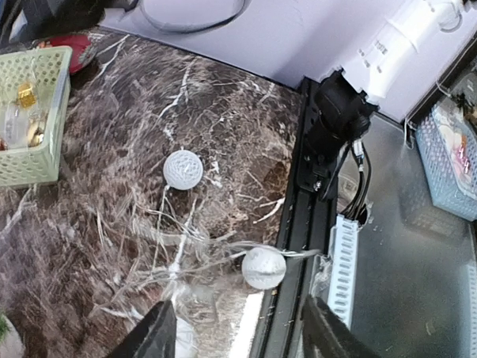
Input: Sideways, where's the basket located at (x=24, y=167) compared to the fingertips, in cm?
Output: left 25.6
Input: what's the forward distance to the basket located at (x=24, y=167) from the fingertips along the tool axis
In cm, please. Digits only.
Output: 17.5
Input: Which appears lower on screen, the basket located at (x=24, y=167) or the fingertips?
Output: the fingertips
